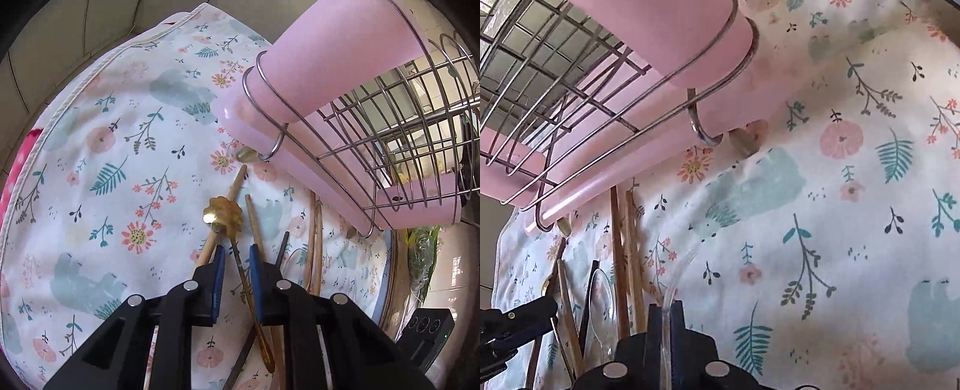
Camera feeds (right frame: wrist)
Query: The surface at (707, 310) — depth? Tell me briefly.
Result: Maybe 141 mm.
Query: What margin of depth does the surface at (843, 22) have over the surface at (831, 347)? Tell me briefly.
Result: Around 65 mm deeper.
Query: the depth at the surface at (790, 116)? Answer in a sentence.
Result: The camera is 167 mm from the surface at (790, 116).
